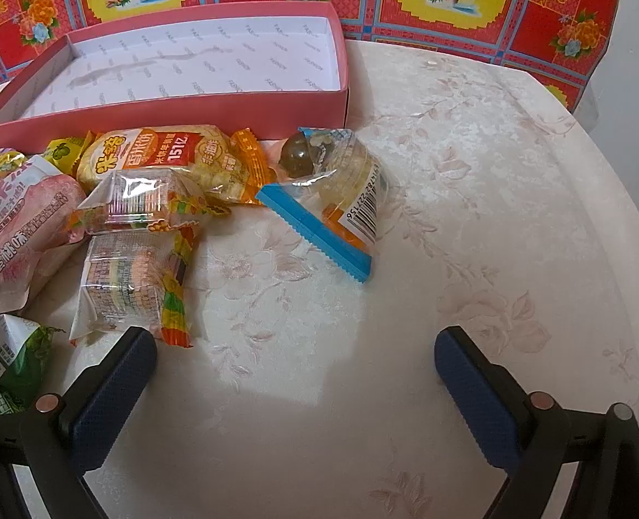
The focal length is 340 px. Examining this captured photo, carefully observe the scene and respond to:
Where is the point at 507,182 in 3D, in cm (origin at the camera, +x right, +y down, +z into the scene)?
(10.7, -4.2, 16.7)

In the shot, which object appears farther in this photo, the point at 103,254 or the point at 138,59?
the point at 138,59

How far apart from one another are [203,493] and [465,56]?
1.289 ft

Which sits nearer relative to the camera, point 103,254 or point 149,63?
point 103,254

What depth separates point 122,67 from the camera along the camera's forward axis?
220 millimetres

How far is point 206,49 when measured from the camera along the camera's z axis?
0.773ft

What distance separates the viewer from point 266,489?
0.089 metres

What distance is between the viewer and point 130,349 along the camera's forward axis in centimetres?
8.8

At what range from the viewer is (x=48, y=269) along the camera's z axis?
109 millimetres

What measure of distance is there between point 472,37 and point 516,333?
0.968ft

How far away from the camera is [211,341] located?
4.49 inches

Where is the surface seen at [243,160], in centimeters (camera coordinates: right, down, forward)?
(-3.5, -4.6, 14.9)

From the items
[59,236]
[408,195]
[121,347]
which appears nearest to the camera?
[121,347]

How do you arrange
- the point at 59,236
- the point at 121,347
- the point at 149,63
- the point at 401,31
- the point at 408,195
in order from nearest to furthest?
the point at 121,347 → the point at 59,236 → the point at 408,195 → the point at 149,63 → the point at 401,31

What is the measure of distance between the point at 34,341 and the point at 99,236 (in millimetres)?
50

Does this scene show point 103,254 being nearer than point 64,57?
Yes

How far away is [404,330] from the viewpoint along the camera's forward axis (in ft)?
0.399

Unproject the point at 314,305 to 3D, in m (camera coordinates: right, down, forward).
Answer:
(-0.002, 0.017, 0.125)

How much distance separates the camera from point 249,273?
0.130m

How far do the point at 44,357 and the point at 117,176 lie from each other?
82 millimetres

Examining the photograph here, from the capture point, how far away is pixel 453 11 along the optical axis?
0.777 ft

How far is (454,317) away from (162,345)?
0.365ft

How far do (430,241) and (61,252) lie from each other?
161 millimetres
